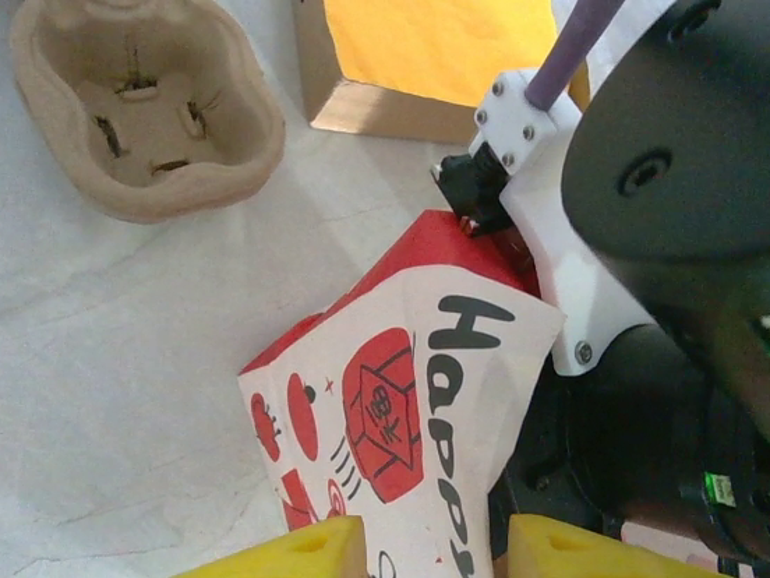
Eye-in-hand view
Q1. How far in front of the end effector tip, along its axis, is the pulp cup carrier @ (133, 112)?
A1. Around 9.5 inches to go.

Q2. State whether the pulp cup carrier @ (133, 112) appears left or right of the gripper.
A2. Left, that's it.

